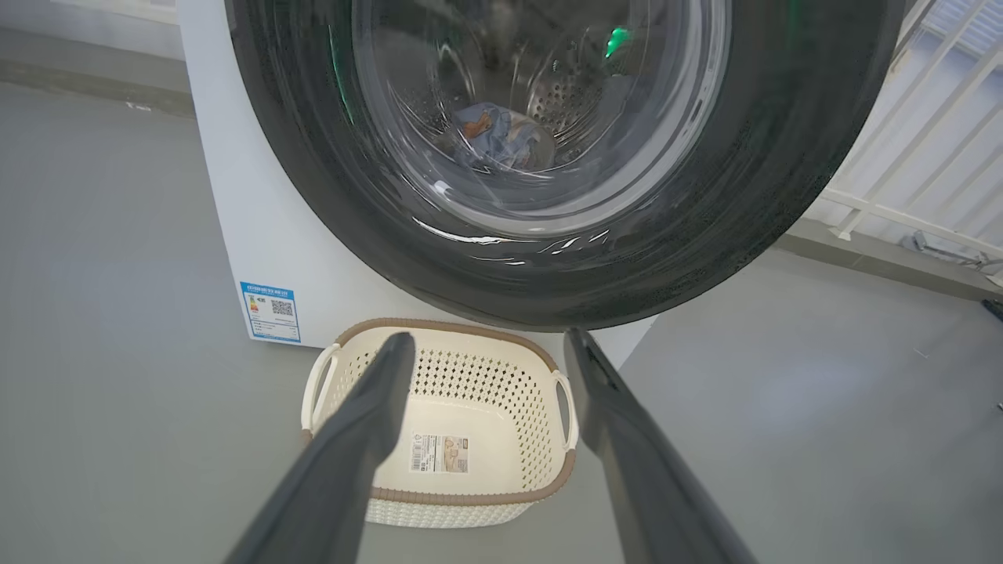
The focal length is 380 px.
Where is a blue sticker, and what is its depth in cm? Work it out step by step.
Pixel: (269, 302)
Endpoints: (247, 315), (296, 309)
Size in the image = sqrt((296 - 247)^2 + (315 - 309)^2) = 49 px
Real size: about 6.8 cm
Distance from the camera = focal length * real size / size in the image = 380 * 6.8 / 49 = 52.7 cm
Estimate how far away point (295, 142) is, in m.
0.333
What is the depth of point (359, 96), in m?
0.346
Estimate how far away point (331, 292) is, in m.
0.486
